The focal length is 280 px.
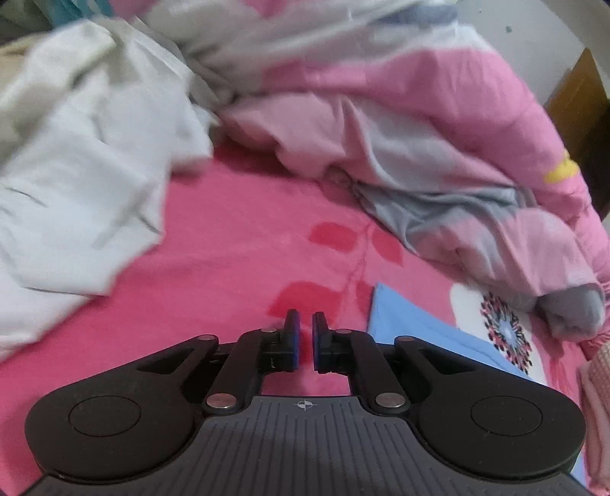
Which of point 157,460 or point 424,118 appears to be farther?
point 424,118

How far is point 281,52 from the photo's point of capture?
213mm

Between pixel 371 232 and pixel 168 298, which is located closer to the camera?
pixel 168 298

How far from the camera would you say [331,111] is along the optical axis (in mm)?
250

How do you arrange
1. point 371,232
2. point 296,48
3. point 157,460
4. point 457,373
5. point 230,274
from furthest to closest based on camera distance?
point 371,232 > point 296,48 > point 230,274 > point 457,373 > point 157,460

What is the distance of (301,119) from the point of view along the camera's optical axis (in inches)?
9.82

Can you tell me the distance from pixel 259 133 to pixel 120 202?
0.508 ft

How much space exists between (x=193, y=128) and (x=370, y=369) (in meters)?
0.21

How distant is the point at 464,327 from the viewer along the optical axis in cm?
28.3

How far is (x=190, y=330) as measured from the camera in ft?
0.47

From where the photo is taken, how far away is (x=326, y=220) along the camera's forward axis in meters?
0.28

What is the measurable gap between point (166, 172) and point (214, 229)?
60 millimetres

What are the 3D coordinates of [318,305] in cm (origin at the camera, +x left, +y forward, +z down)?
(-1.0, 20.5, 4.1)

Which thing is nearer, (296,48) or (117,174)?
(117,174)

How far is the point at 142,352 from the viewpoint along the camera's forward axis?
0.393 feet

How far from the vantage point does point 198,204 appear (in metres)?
0.21

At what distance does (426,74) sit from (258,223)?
0.22 metres

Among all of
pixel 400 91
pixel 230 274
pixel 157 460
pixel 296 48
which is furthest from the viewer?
pixel 400 91

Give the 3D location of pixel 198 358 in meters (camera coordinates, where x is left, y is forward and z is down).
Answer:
(0.034, 0.082, 0.035)

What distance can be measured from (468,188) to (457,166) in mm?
37

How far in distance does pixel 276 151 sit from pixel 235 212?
8.4 centimetres

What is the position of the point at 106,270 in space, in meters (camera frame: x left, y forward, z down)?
(0.107, 0.126, 0.011)

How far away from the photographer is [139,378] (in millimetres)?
67
